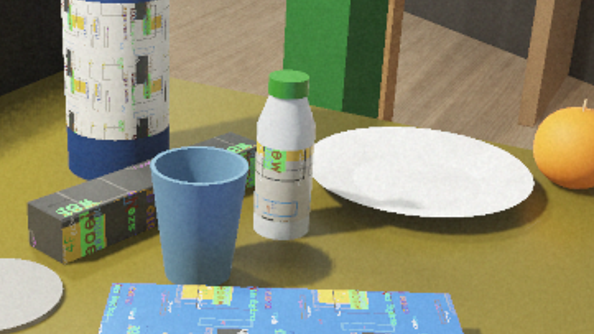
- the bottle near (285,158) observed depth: 70.6 cm
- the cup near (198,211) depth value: 62.7 cm
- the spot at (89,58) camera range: 76.9 cm
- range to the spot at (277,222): 72.7 cm
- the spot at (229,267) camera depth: 66.9 cm
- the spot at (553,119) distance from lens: 83.8 cm
